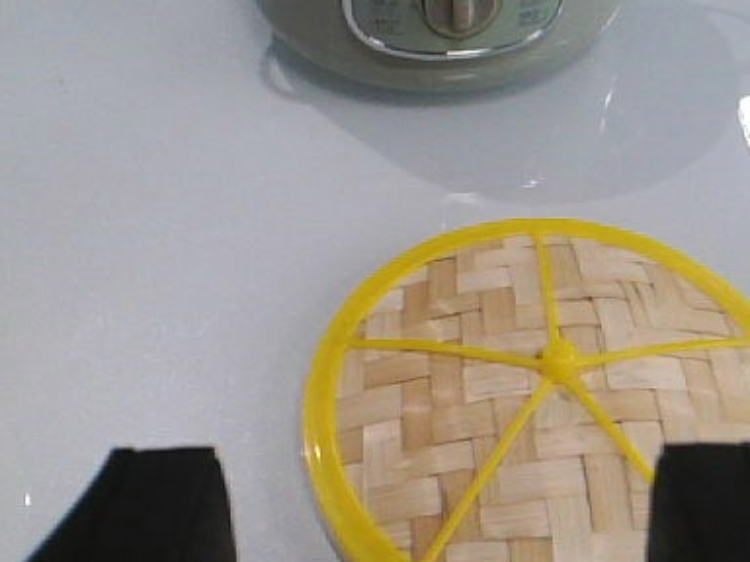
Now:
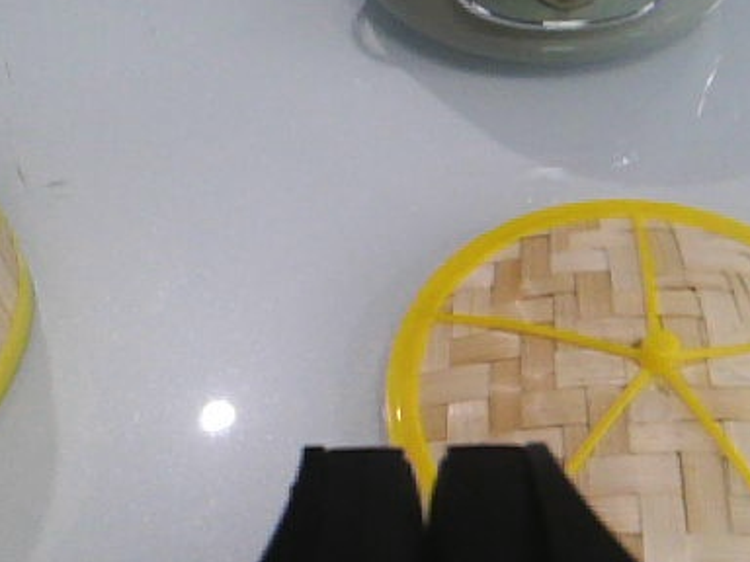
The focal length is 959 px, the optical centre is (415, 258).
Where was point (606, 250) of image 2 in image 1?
[509, 267]
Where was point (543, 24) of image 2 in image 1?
[441, 54]
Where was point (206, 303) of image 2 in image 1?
[124, 345]
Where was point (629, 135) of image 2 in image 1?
[531, 156]
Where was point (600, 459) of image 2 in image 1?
[508, 468]
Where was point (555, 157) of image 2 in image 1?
[461, 180]
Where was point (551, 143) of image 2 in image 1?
[457, 168]
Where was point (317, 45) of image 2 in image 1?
[226, 86]
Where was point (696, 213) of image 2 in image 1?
[593, 227]
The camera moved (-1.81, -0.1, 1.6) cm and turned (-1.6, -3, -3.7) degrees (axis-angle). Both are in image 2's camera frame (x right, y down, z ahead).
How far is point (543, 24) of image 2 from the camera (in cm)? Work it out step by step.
Same point in image 1: (441, 54)
Lens distortion: small
Corrected for the turn = (441, 54) rotated by (1.6, 3, 3.7) degrees = (506, 29)
Parallax in x = 506 - 543 = -37 px
Pixels from centre = 506 - 415 = 91 px
Depth = (focal length * move right - pixels from centre * move ahead) / parallax = (959 * (-1.81) - 91 * 1.6) / (-37) = (-1735.79 - 145.6) / (-37) = -1881.39 / (-37) = 50.8 cm
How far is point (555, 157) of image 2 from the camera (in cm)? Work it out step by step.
Same point in image 1: (461, 180)
Lens distortion: small
Corrected for the turn = (461, 180) rotated by (1.6, 3, 3.7) degrees = (518, 157)
Parallax in x = 518 - 555 = -37 px
Pixels from centre = 518 - 415 = 103 px
Depth = (focal length * move right - pixels from centre * move ahead) / parallax = (959 * (-1.81) - 103 * 1.6) / (-37) = (-1735.79 - 164.8) / (-37) = -1900.59 / (-37) = 51.4 cm
